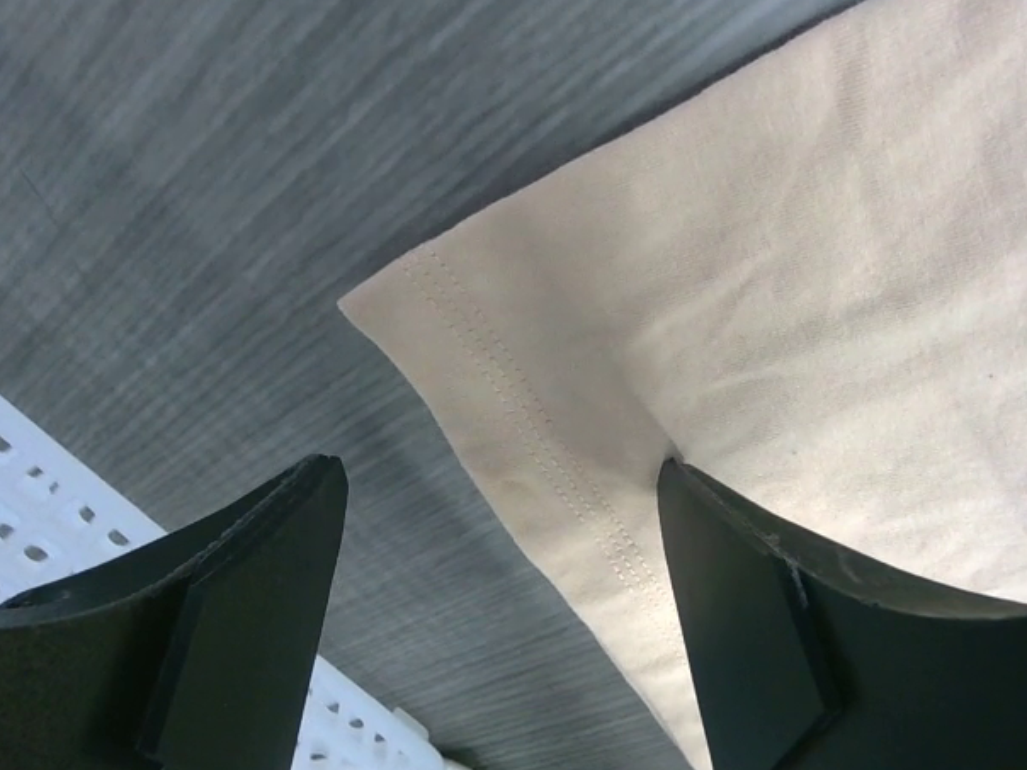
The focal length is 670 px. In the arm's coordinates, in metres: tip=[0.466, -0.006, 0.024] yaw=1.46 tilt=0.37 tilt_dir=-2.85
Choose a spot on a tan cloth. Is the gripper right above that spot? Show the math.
Tan cloth: pixel (791, 288)
Spot straight below the gripper: (505, 452)
Gap right in the picture ≈ 0.055 m
Gap up in the picture ≈ 0.045 m
Picture right, in the arm's axes = (cos(yaw), sin(yaw)) = (cos(1.46), sin(1.46)) = (0.111, 0.994)
Picture up, in the arm's axes = (-sin(yaw), cos(yaw)) = (-0.994, 0.111)
Move = gap right · picture right + gap up · picture up = 0.055 · (0.111, 0.994) + 0.045 · (-0.994, 0.111) = (-0.039, 0.060) m
Goal = tip + move = (0.466, -0.006) + (-0.039, 0.060) = (0.427, 0.054) m
Distance to move = √((-0.039)² + 0.060²) = 0.072 m
Lined up (within 0.02 m)? 0.072 ≥ 0.02, so no
